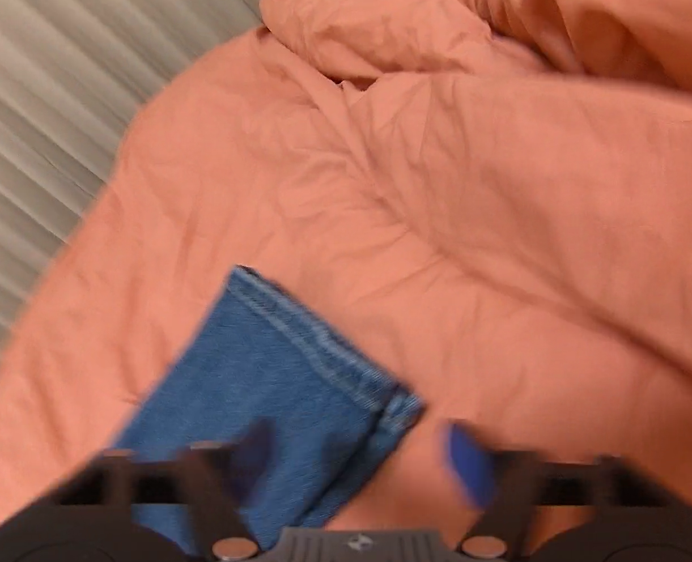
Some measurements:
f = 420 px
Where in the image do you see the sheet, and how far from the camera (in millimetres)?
(536, 226), 162 millimetres

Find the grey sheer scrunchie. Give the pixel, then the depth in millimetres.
can't see any grey sheer scrunchie

